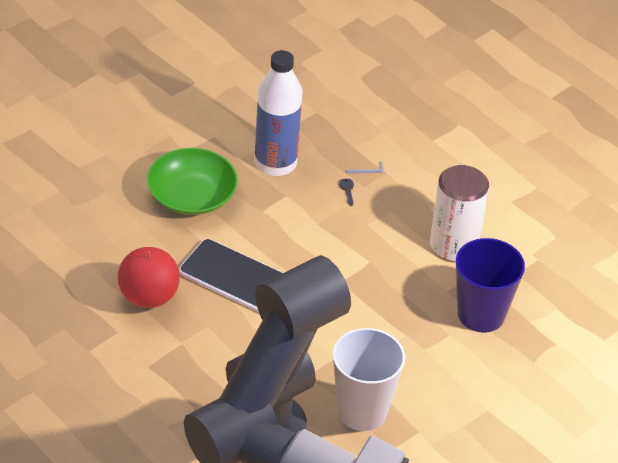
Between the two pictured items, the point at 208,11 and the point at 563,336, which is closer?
the point at 563,336

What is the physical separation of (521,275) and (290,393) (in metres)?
0.368

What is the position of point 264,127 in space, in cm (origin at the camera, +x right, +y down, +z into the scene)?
(-6.0, -13.9, 288.4)

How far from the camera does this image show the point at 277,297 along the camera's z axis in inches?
92.24

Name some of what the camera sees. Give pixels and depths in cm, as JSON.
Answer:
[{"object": "can", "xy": [458, 210], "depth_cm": 277.4}, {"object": "key", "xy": [348, 187], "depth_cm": 292.7}]

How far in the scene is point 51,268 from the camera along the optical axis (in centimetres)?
279.7

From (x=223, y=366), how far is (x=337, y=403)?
162 mm

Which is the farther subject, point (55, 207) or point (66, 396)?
point (55, 207)

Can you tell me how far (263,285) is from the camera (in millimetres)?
2360

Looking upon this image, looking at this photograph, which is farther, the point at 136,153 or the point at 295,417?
the point at 136,153

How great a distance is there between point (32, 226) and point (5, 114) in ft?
0.723

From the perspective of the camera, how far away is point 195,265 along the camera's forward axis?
2806 mm

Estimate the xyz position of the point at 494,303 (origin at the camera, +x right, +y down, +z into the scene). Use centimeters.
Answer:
(23.3, 9.1, 271.1)

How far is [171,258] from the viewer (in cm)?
273.9

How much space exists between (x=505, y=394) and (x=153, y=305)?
18.07 inches

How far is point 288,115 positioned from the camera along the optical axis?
2.862 metres

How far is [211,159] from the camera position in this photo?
2.925 m

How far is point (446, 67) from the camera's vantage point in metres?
3.115
